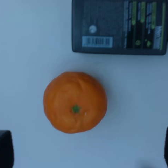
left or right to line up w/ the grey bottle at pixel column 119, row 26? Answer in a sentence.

Relative to the gripper, the grey bottle at pixel column 119, row 26 is on the right.

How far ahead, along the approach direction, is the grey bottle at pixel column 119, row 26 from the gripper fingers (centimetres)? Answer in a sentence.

In the pointing direction, the distance still to close between the jaws and the grey bottle at pixel column 119, row 26 is 14.3 centimetres.

